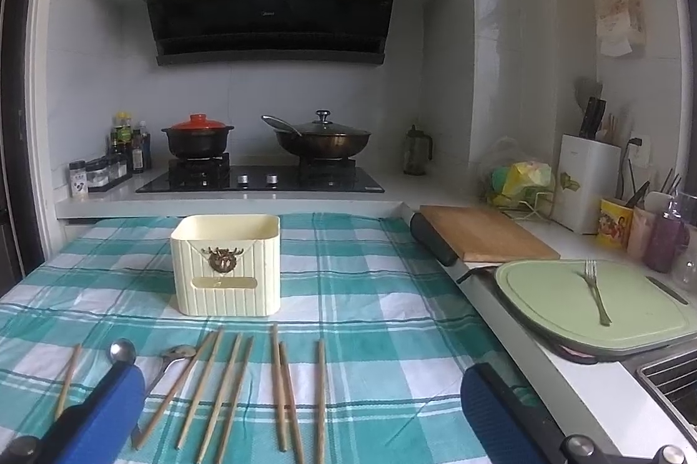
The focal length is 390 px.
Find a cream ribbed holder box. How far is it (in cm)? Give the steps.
Pixel: (225, 259)
Endpoints: (173, 265), (279, 265)
Span in pixels = 279 - 173 = 106 px
Actual span: about 15.7 cm
Depth = focal length * actual span / span in pixels = 390 * 15.7 / 106 = 57.8 cm
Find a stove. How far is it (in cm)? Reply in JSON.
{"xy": [187, 174], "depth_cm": 122.7}
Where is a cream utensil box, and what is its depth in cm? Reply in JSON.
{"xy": [586, 168], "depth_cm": 75.6}
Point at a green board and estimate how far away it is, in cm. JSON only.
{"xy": [551, 292], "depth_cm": 48.3}
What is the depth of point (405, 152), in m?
1.450
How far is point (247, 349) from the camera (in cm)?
49.2
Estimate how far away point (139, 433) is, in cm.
34.1
